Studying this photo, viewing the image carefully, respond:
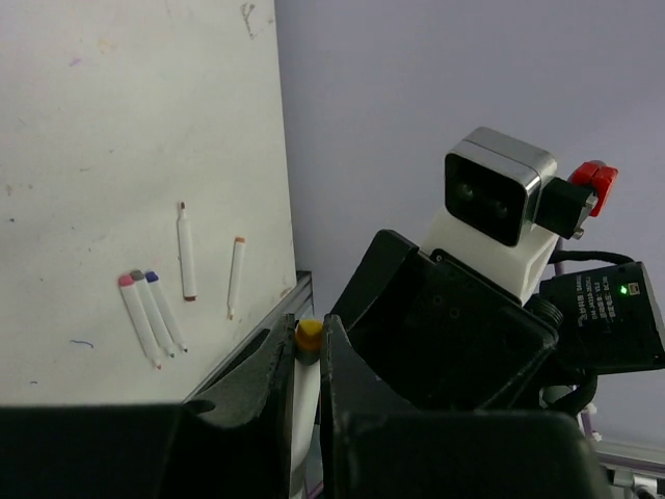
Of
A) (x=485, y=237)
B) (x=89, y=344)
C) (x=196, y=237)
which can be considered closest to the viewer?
(x=485, y=237)

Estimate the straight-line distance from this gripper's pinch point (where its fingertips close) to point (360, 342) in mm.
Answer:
55

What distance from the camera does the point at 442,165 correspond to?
0.673 m

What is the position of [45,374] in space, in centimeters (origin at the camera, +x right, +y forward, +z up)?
(-22.6, 30.7, -9.4)

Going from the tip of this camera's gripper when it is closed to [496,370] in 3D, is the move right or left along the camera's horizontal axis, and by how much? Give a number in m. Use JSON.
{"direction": "right", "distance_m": 0.072}

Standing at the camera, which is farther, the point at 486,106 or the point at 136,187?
the point at 486,106

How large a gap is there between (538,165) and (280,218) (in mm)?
554

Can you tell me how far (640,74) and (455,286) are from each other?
22.62 inches

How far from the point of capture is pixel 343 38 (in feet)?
2.133

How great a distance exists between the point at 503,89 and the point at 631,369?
507mm

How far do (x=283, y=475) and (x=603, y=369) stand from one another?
0.218 m

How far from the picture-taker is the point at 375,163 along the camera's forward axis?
705 millimetres

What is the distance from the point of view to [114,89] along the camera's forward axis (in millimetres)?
352

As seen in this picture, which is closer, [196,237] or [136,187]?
[136,187]

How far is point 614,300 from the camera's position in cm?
21.4

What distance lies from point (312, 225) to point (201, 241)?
0.317m

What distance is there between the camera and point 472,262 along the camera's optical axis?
19.4 centimetres

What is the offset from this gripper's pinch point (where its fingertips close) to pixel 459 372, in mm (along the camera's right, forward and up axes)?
(59, 22, -26)

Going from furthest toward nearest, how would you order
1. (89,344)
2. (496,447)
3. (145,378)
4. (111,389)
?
(145,378) → (111,389) → (89,344) → (496,447)

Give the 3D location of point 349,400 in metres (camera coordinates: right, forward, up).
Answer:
(0.002, 0.075, -0.027)

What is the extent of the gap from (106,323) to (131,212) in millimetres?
104

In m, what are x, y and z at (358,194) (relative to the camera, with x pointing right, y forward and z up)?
(0.036, 0.732, 0.104)

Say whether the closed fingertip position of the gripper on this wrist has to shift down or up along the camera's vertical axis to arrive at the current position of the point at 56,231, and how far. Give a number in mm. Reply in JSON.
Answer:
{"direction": "up", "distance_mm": 41}

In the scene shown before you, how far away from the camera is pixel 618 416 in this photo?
718 millimetres

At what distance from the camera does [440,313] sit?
0.192m

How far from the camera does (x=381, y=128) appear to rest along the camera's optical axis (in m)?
0.681

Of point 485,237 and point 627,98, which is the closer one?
point 485,237
